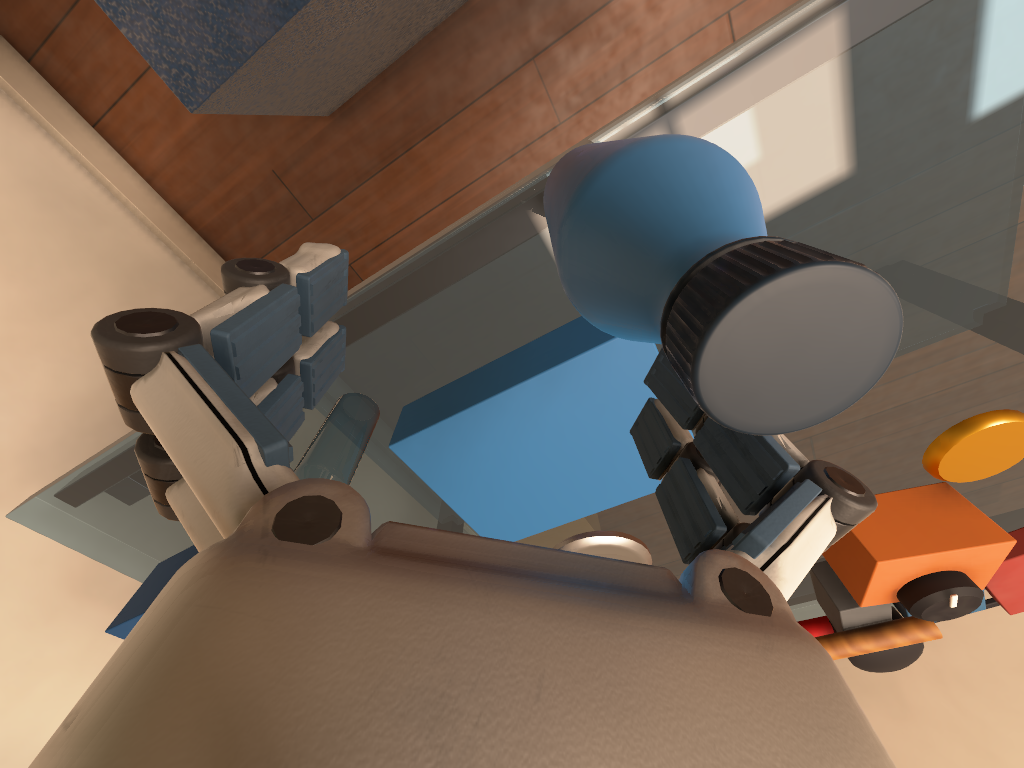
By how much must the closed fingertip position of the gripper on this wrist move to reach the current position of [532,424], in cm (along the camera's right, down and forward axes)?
(1.9, 4.6, 18.4)

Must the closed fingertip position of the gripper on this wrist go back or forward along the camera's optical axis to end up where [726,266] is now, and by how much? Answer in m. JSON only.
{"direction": "back", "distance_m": 0.081}

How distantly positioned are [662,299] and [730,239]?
0.02m

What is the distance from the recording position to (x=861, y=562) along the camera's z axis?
0.44m

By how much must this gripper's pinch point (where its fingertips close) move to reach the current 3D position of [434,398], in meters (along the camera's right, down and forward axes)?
(-0.072, 0.026, 0.221)

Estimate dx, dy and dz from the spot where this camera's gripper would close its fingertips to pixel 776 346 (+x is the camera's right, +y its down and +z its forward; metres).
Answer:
(0.043, 0.006, -0.086)

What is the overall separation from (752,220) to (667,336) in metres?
0.04

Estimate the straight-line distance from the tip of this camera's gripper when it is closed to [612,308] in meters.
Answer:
0.05

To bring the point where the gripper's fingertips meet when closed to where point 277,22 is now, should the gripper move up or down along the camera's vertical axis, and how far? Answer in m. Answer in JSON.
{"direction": "up", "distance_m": 0.401}

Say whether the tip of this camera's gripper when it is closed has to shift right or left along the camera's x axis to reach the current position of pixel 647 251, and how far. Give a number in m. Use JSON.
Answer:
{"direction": "right", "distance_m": 0.034}

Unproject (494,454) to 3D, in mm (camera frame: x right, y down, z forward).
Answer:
(-16, 64, 352)

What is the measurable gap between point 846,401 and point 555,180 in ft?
0.61

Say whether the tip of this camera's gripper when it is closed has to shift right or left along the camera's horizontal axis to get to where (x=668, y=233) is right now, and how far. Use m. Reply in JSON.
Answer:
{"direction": "right", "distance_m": 0.038}

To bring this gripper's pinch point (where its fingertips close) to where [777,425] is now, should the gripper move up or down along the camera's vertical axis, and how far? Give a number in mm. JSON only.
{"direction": "down", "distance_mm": 19}

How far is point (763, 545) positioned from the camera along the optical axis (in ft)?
0.23

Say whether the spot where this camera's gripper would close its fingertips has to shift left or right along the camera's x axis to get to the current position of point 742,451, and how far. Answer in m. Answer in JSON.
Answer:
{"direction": "right", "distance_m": 0.063}

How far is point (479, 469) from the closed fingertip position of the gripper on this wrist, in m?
0.23

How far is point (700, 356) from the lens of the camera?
0.06 m

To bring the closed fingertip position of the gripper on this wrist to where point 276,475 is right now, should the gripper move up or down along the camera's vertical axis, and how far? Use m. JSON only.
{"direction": "down", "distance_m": 0.026}

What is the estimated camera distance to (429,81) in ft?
2.73
